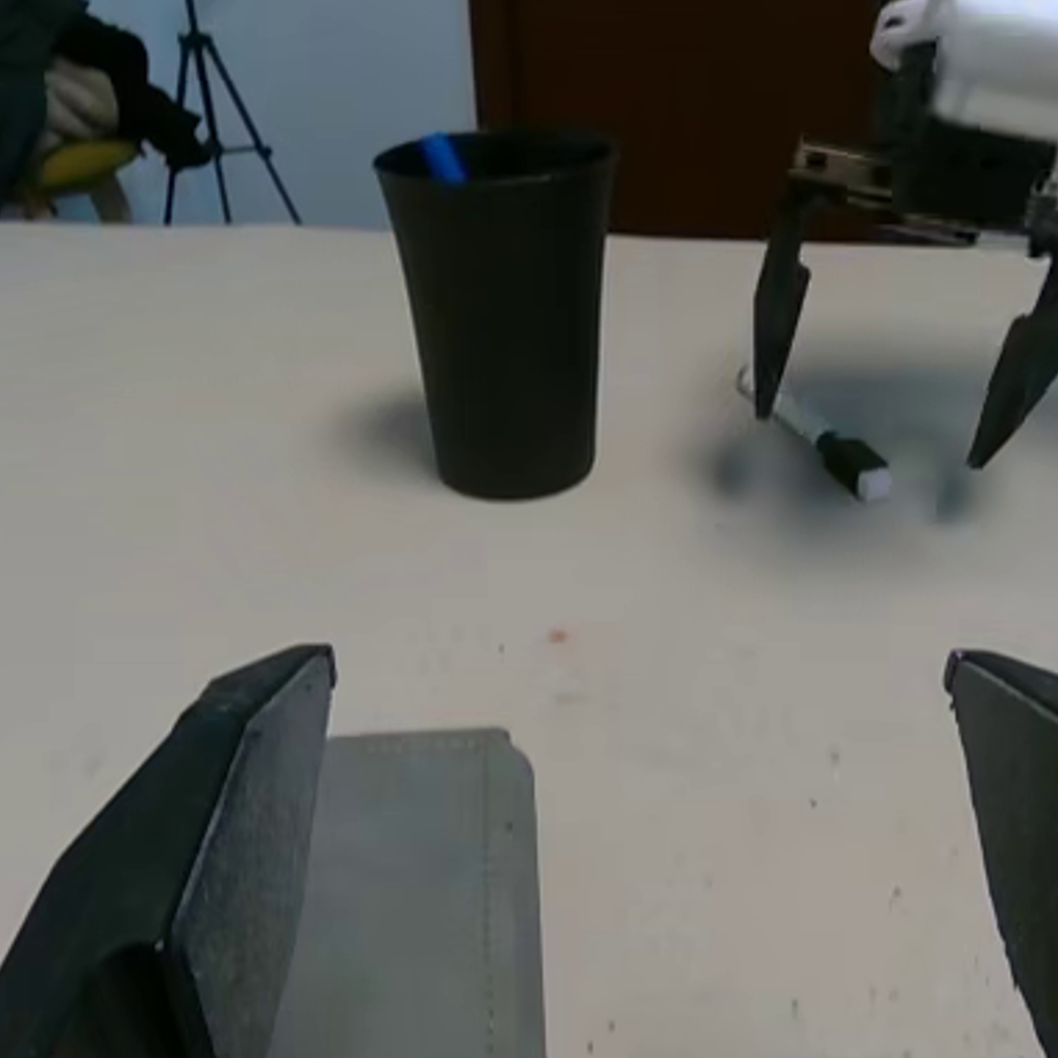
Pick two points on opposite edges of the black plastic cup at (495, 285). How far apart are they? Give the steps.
Actual size ≈ 13.1 cm
Edge pixels: (495, 134), (495, 497)
Apparent size = 497 - 134 = 363 px
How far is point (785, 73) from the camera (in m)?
1.945
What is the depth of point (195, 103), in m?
2.182
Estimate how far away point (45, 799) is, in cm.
27.4
